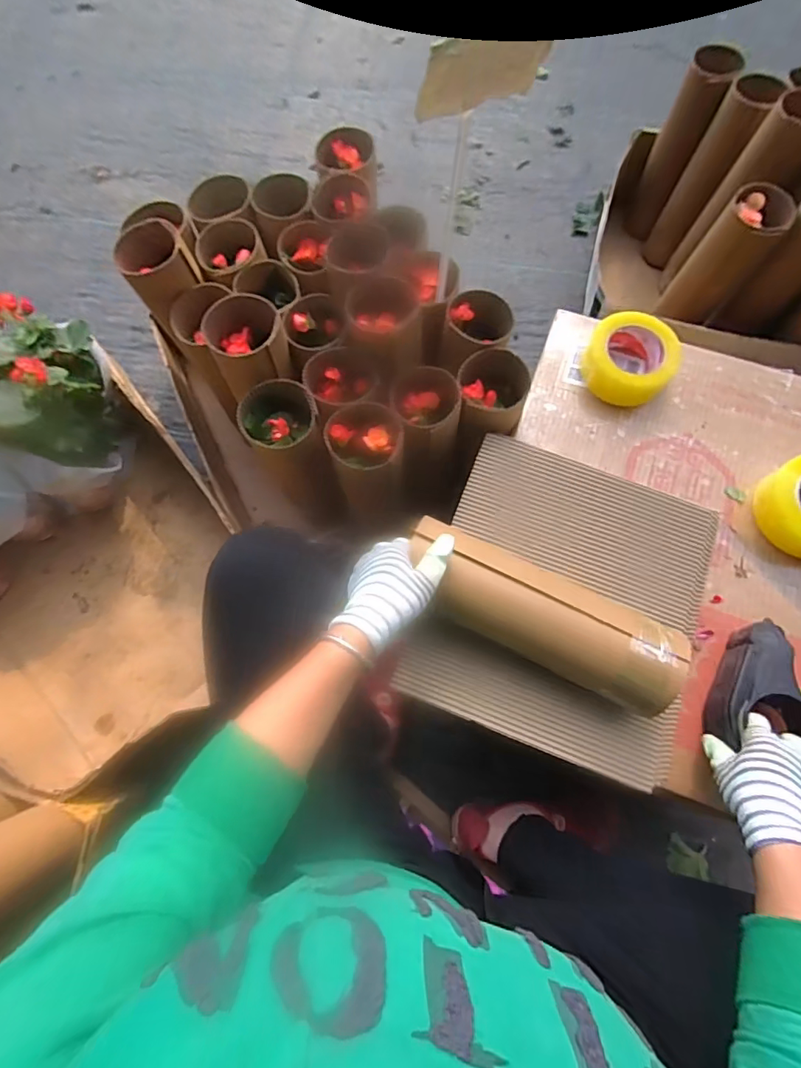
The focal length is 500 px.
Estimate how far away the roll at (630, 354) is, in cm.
70.8
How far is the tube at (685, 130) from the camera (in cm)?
100.9
